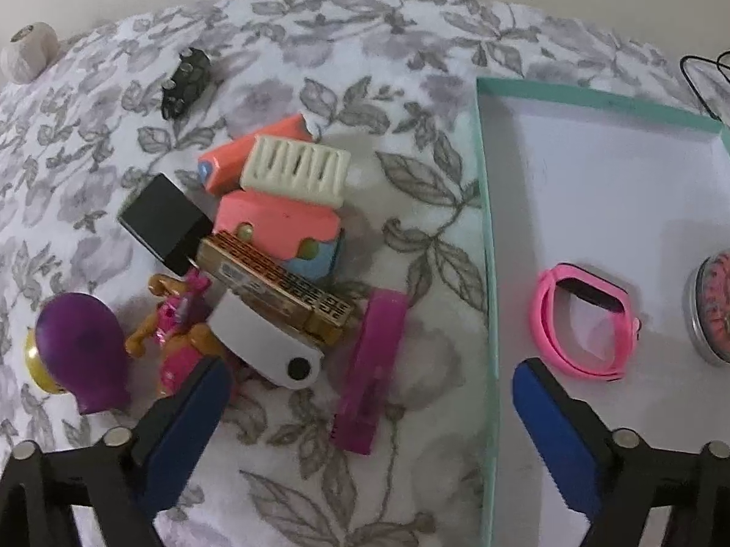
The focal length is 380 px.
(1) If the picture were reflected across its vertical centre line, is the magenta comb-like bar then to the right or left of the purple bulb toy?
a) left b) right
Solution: a)
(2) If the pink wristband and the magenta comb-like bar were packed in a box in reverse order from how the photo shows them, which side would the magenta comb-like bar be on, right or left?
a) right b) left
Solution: a)
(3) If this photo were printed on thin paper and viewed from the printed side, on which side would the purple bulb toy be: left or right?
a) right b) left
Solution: b)
